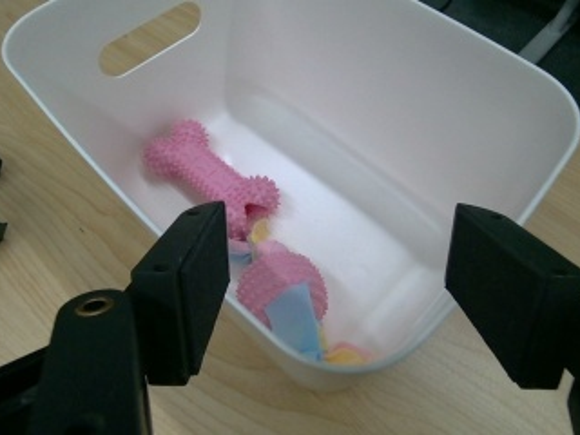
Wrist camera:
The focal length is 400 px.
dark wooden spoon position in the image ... Not found
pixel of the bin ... column 504, row 67
